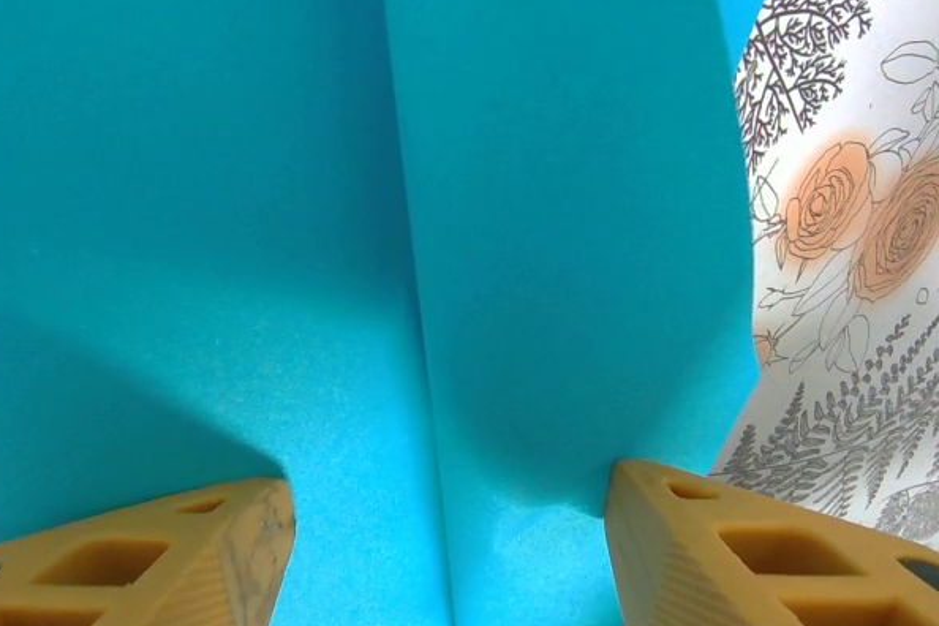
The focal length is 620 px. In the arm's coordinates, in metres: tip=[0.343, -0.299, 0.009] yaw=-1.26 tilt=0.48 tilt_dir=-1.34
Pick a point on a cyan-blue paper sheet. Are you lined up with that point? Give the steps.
Cyan-blue paper sheet: at (203, 258)
Going straight down, the gripper lands at: (423, 471)
Error right in the image ≈ -0.025 m
Error up in the image ≈ 0.043 m
Image right, in the arm's axes = (cos(yaw), sin(yaw)) = (cos(-1.26), sin(-1.26)) = (0.306, -0.952)
Image up, in the arm's axes = (-sin(yaw), cos(yaw)) = (0.952, 0.306)
Move = error right · image right + error up · image up = -0.025 · (0.306, -0.952) + 0.043 · (0.952, 0.306) = (0.033, 0.037) m
New position = tip + move = (0.343, -0.299) + (0.033, 0.037) = (0.376, -0.262) m
Distance to move = √(0.033² + 0.037²) = 0.050 m
Lined up (within 0.02 m)? 0.050 ≥ 0.02, so no
